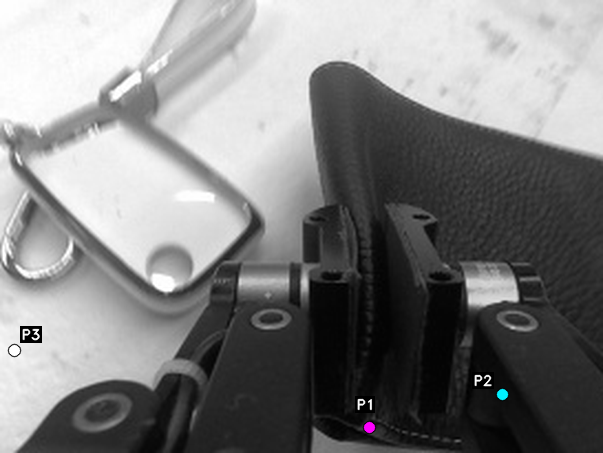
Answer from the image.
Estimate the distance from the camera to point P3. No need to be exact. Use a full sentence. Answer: The camera depth at point P3 is 13 centimeters.
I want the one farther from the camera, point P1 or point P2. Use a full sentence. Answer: As for point P1 and point P2, the farther away is point P1.
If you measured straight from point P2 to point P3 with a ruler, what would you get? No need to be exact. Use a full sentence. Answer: In the real scene, point P2 and point P3 are separated by 13 centimeters, point to point.
